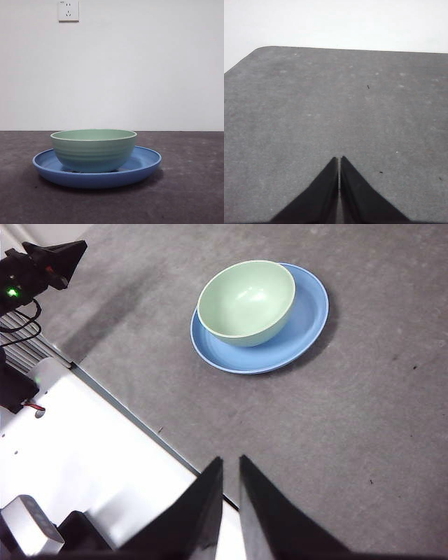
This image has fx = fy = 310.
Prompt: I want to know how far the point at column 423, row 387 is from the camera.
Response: 36.0 centimetres.

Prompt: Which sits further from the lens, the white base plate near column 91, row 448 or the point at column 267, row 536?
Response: The white base plate near column 91, row 448.

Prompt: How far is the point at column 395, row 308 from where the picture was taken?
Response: 41.7 centimetres.

